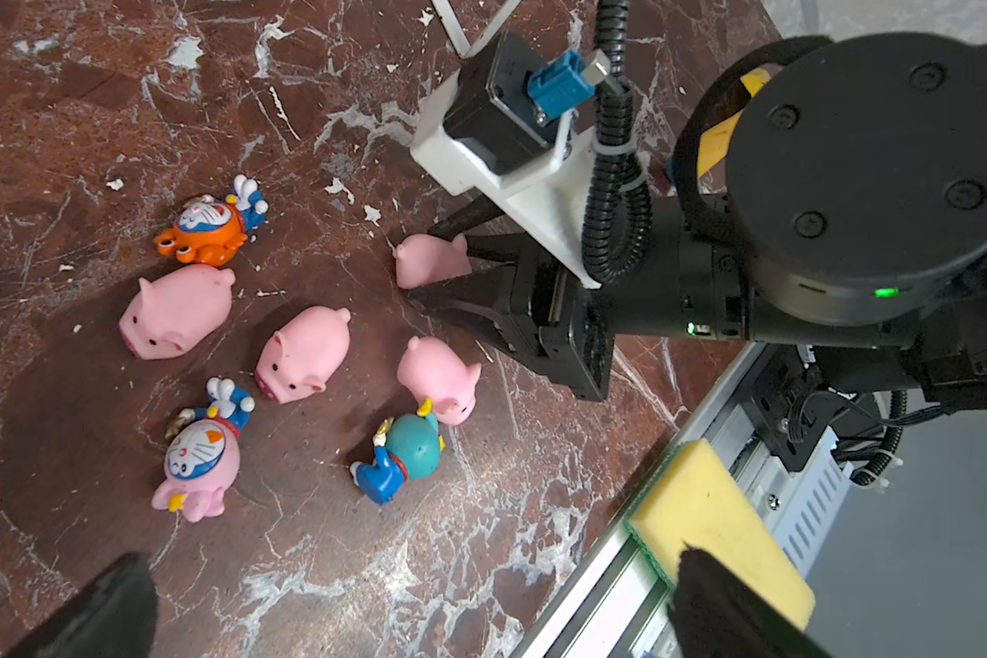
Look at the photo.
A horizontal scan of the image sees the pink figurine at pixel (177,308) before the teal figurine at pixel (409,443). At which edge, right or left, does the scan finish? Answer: Right.
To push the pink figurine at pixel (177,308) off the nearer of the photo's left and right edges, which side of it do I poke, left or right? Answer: Right.
